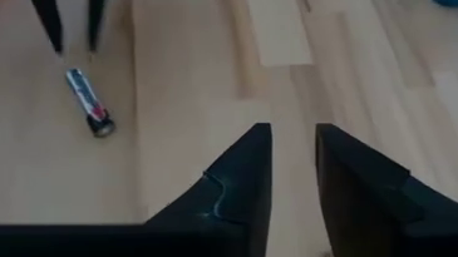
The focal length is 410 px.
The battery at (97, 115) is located 18.2 centimeters from the end effector's fingertips.
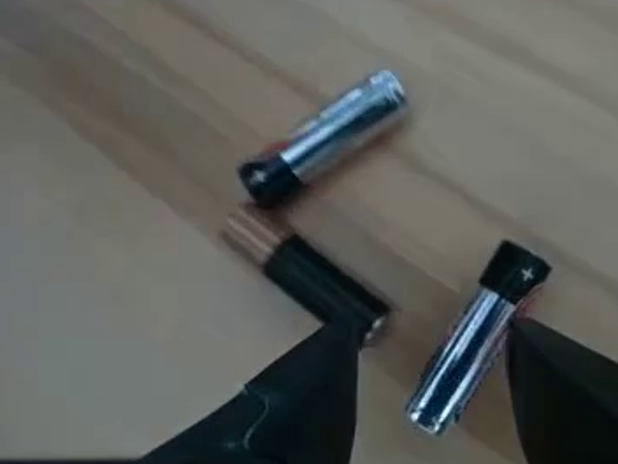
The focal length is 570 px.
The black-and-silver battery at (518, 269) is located 3.6 centimeters from the end effector's fingertips.
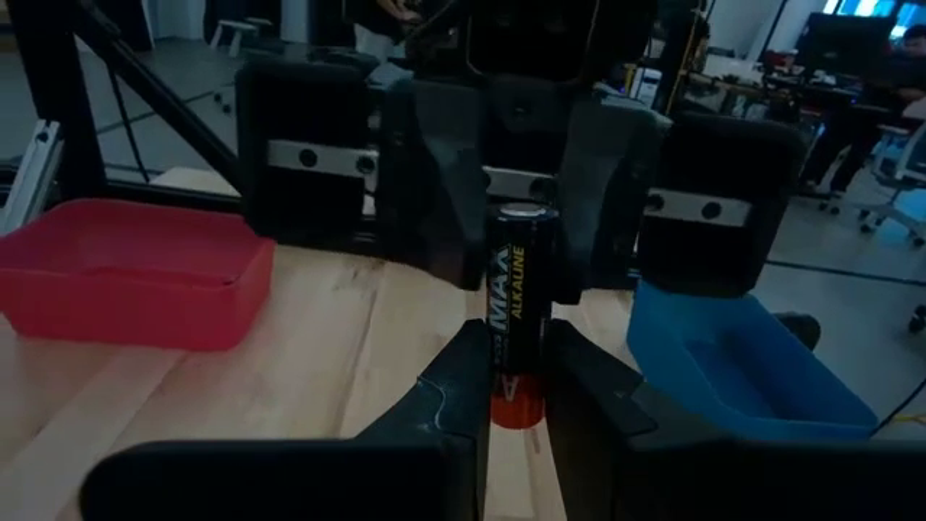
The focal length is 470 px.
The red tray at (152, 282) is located 33.1 centimeters from the end effector's fingertips.
